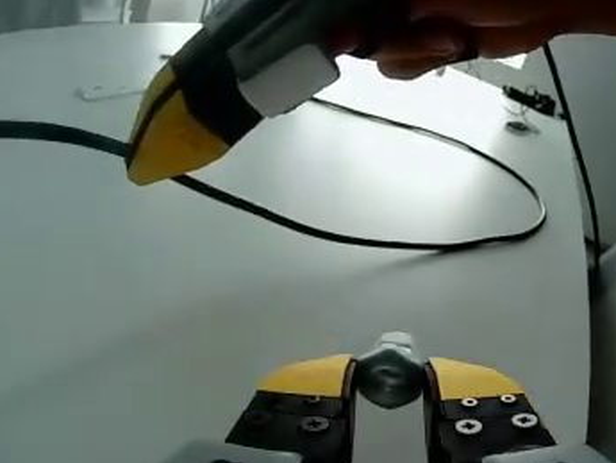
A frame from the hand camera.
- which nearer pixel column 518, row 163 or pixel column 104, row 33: pixel column 518, row 163
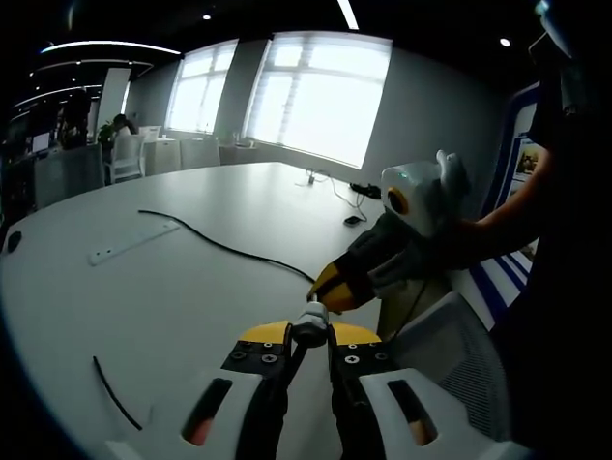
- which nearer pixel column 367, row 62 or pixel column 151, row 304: pixel column 151, row 304
